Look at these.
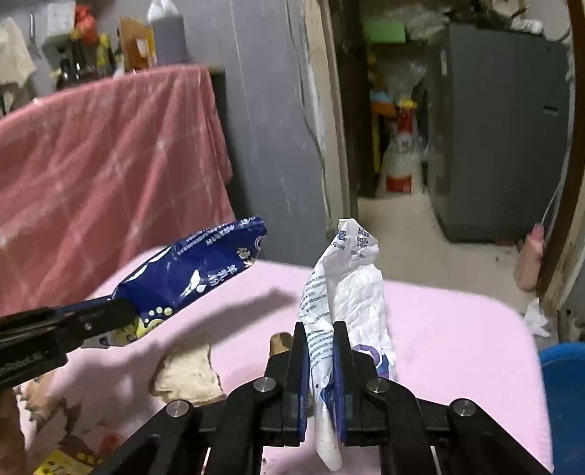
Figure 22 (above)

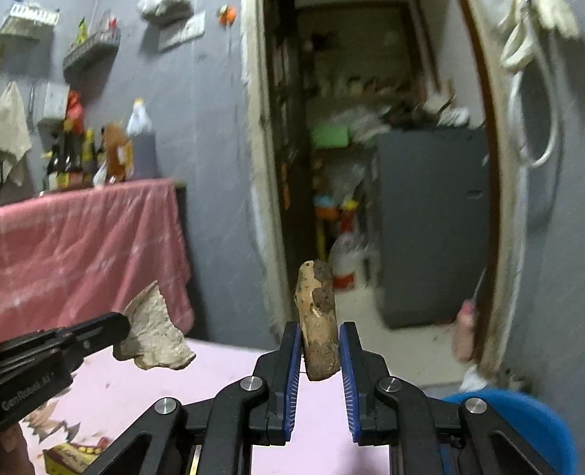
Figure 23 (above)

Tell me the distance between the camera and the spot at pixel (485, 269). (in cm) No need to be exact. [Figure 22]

~85cm

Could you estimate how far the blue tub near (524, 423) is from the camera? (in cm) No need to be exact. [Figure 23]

~24cm

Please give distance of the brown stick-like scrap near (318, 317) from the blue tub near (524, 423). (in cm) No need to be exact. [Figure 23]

~43cm

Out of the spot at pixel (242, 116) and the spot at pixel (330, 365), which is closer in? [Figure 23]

The spot at pixel (330, 365)

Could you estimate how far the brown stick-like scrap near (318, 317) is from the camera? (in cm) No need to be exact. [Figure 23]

~12cm

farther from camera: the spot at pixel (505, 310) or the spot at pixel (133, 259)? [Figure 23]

The spot at pixel (505, 310)

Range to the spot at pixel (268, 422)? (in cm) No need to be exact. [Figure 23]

~6cm

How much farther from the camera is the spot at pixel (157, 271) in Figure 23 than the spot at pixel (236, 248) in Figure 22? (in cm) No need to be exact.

43cm

